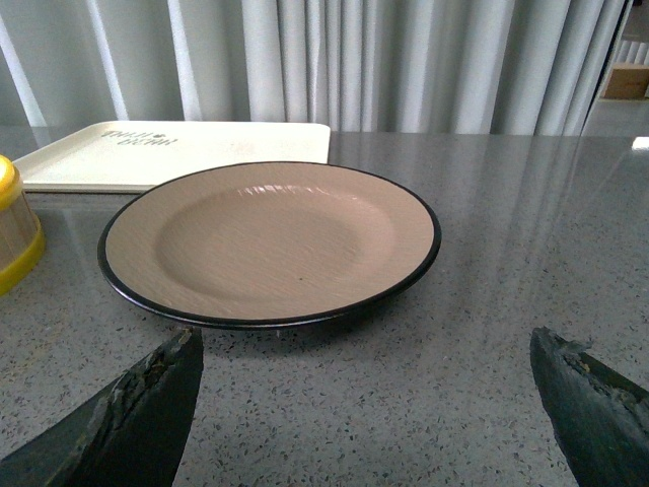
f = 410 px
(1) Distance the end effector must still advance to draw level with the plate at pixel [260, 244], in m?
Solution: 0.197 m more.
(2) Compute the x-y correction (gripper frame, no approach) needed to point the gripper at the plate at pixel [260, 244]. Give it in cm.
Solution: Move the gripper 5.9 cm to the left and 8.4 cm down.
